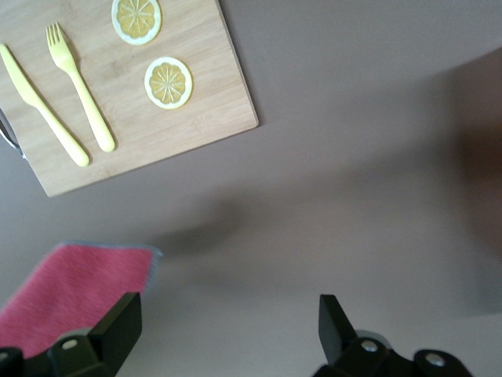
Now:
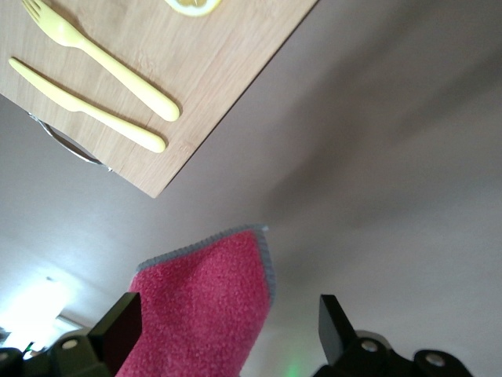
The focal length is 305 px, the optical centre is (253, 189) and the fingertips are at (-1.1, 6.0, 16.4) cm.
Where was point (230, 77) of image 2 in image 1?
[160, 147]
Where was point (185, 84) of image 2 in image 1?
[128, 135]
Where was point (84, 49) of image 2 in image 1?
[71, 76]
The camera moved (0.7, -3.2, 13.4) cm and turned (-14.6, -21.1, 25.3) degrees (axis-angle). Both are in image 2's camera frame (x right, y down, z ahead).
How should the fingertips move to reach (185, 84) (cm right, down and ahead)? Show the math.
Same point in image 1: (128, 135)
Lens distortion: small
Corrected for the turn = (128, 135) rotated by (14.6, 21.1, -25.3) degrees = (213, 95)
Parallax in x = 213 − 185 = 28 px
Pixels from centre = 213 − 253 = -40 px
Depth = (focal length × move right − pixels from centre × move ahead) / parallax = (305 × 0.7 − (-40) × 13.4) / 28 = (213.5 − (-536)) / 28 = 749.5 / 28 = 26.8 cm
Right of the camera = (x − centre x) × depth / focal length = (185 − 253) × 26.8 / 305 = -6.0 cm
Down from the camera = (y − centre y) × depth / focal length = (84 − 189) × 26.8 / 305 = -9.2 cm
From the fingertips = (right, down, depth) − fingertips = (-6.0, -9.2, 26.8) − (-1.1, 6.0, 16.4) = (-4.9, -15.2, 10.4) cm
Between the fingers? no
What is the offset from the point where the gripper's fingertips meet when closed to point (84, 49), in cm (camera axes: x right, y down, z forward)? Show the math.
Same point in image 1: (71, 76)
Lens distortion: small
Corrected for the turn = (71, 76) rotated by (14.6, 21.1, -25.3) degrees = (146, 70)
Parallax in x = 146 − 84 = 62 px
Pixels from centre = 146 − 253 = -107 px
Depth = (focal length × move right − pixels from centre × move ahead) / parallax = (305 × 0.7 − (-107) × 13.4) / 62 = (213.5 − (-1433.8)) / 62 = 1647.3 / 62 = 26.6 cm
Right of the camera ≈ -15.0 cm
Down from the camera ≈ -12.4 cm
From the fingertips = (right, down, depth) − fingertips = (-15.0, -12.4, 26.6) − (-1.1, 6.0, 16.4) = (-13.9, -18.4, 10.2) cm
Between the fingers? no
